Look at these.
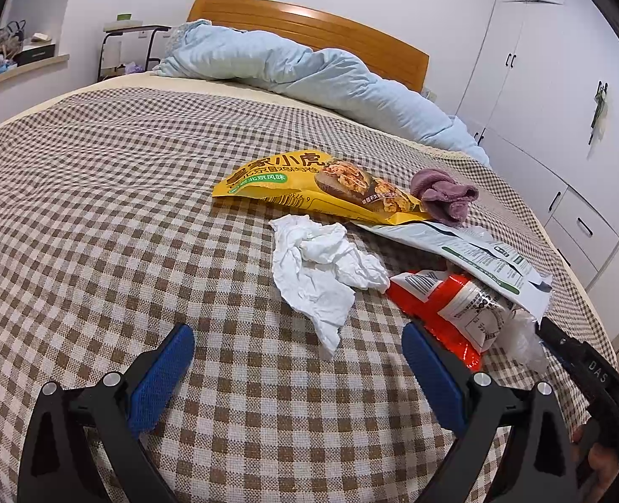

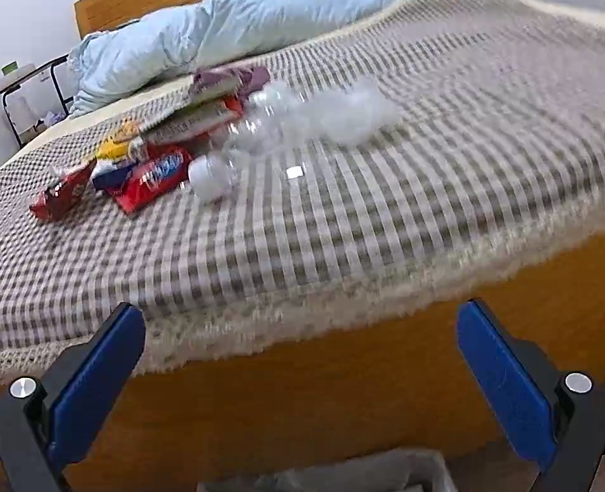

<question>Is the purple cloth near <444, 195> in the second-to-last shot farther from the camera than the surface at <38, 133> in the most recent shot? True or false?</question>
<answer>False</answer>
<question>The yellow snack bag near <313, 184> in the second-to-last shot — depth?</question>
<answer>Around 0.189m</answer>
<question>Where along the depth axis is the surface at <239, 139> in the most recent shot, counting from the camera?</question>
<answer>Around 0.340m</answer>
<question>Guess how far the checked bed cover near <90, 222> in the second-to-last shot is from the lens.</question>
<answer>Around 0.119m</answer>
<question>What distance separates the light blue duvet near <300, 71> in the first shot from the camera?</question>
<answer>Around 0.738m</answer>
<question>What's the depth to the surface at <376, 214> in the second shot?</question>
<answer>Around 0.232m</answer>
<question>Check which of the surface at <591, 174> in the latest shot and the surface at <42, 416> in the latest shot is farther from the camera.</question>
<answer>The surface at <591, 174> in the latest shot</answer>
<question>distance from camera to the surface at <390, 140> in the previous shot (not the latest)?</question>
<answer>Around 0.659m</answer>
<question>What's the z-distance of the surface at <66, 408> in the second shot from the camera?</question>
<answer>Around 0.073m</answer>
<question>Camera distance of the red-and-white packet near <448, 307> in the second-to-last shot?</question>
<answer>Around 0.133m</answer>
